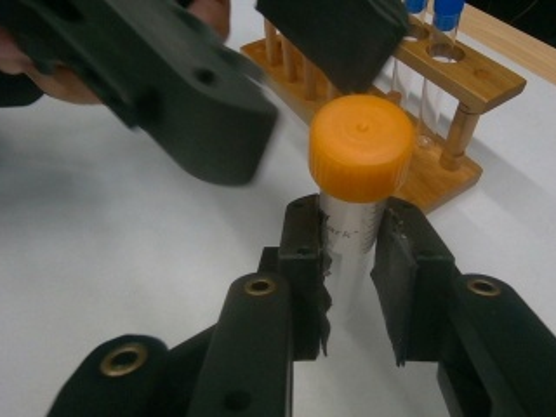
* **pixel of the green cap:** Not in frame.
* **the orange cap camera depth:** 6.4 cm.
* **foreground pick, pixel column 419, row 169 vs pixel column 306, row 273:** Pixel column 306, row 273.
